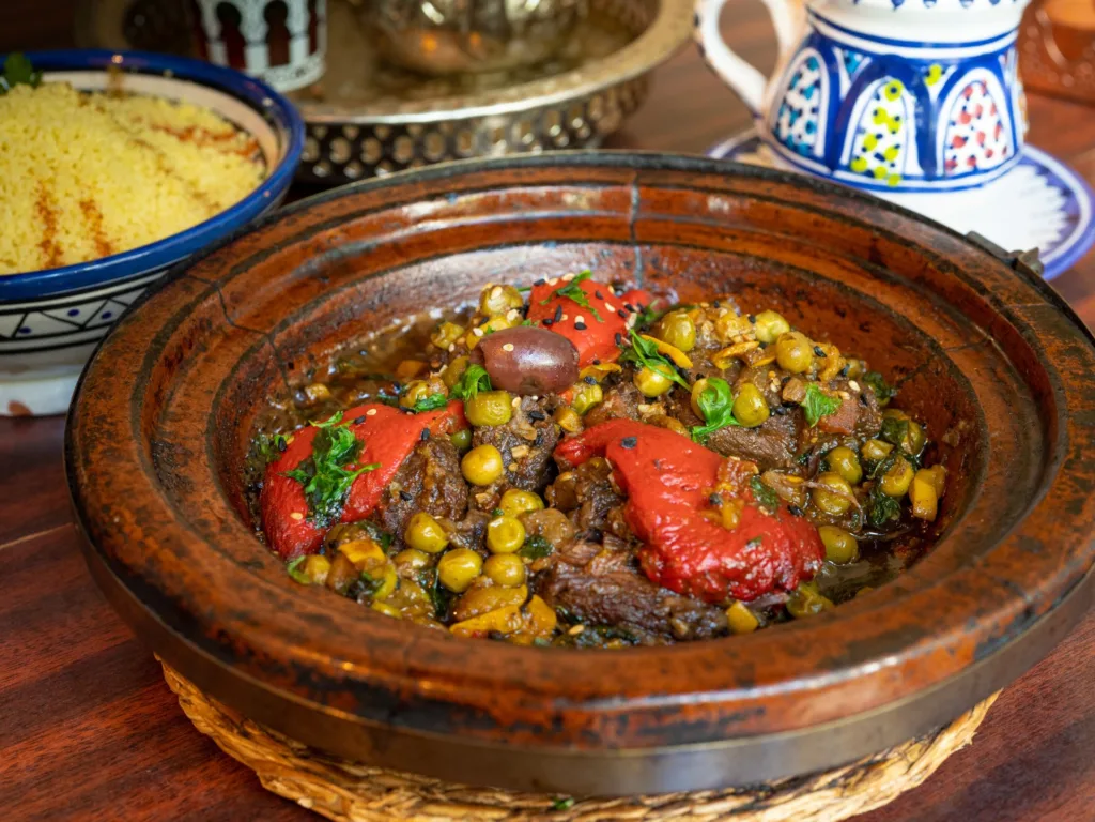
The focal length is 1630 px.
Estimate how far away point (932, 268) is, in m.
0.454
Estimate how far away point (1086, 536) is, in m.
0.359
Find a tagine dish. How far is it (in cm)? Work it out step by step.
Position in the image: (596, 468)
Endpoints: (251, 468), (941, 473)
Span in pixels = √((941 - 251)² + (473 - 468)²) = 690 px
True span ≈ 17.7 cm
Depth = focal length × true span / span in pixels = 1630 × 17.7 / 690 = 41.8 cm
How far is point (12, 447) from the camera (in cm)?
51.3
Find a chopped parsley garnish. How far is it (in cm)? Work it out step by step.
Position in the image: (329, 470)
Endpoints: (317, 526), (342, 412)
Span in pixels = √((342 - 317)² + (526 - 412)²) = 117 px
True span ≈ 2.9 cm
Depth = focal length × true span / span in pixels = 1630 × 2.9 / 117 = 40.4 cm
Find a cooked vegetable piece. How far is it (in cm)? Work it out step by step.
Position in the image: (687, 522)
Endpoints: (580, 436), (793, 587)
Span in pixels = √((793 - 580)² + (587 - 436)²) = 261 px
True span ≈ 6.3 cm
Depth = focal length × true span / span in pixels = 1630 × 6.3 / 261 = 39.3 cm
